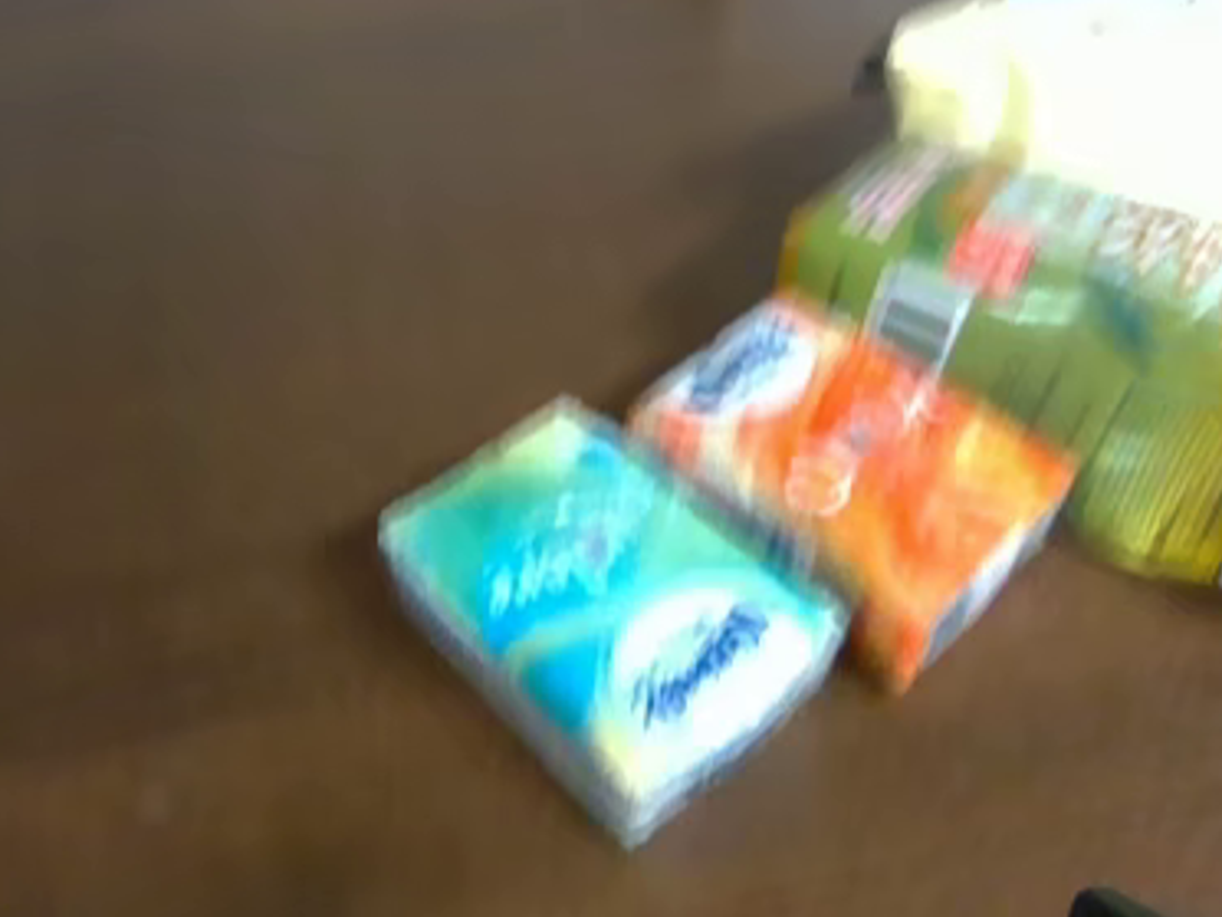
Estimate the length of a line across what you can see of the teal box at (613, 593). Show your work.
Physical span ≈ 7.9 cm
Edge pixels: (486, 451), (749, 745)
Apparent span = √((749 − 486)² + (745 − 451)²) = 394 px
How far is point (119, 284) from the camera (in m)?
0.307
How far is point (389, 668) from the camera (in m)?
0.224
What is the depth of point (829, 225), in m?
0.233
